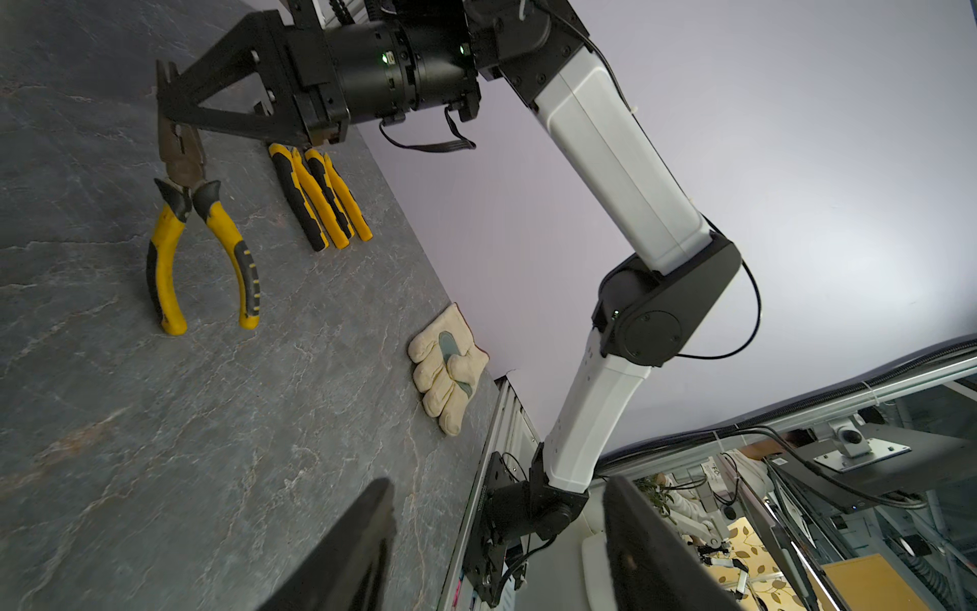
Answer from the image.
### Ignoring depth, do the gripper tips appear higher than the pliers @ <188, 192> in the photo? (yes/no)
No

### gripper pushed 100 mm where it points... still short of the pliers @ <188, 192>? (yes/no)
Yes

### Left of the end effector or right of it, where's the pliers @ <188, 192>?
left

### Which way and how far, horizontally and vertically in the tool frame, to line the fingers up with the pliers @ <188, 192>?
190 mm to the left; 48 mm up

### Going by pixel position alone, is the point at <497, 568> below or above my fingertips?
Below

